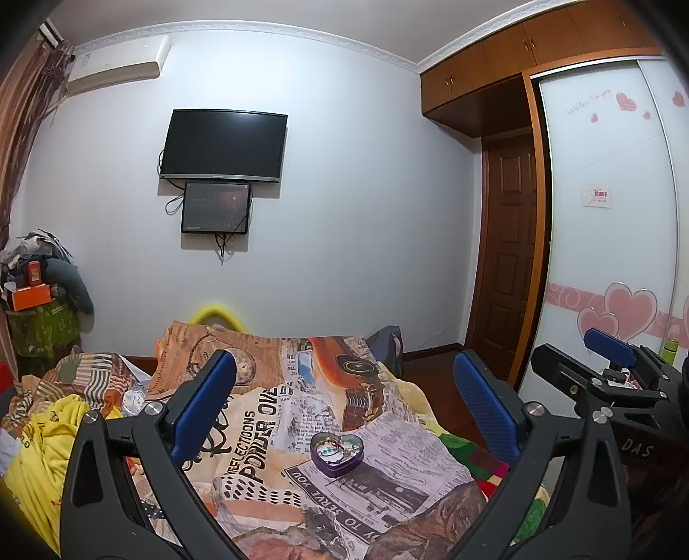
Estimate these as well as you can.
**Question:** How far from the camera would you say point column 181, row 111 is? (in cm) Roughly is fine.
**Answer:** ~109 centimetres

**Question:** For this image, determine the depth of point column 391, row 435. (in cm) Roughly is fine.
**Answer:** ~49 centimetres

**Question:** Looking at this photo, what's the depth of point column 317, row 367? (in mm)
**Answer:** ~886 millimetres

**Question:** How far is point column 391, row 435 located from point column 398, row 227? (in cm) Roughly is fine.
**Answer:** ~156 centimetres

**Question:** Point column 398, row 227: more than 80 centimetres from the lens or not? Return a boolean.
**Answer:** true

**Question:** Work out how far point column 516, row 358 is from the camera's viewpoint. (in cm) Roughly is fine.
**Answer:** ~111 centimetres

